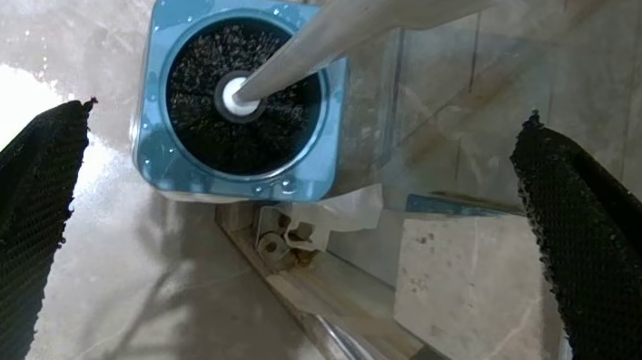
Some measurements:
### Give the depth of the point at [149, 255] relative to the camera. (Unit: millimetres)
441

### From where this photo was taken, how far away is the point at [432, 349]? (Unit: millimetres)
228

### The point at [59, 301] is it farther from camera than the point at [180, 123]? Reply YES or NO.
YES.

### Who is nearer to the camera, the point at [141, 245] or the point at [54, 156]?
point at [54, 156]

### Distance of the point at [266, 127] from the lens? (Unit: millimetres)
285

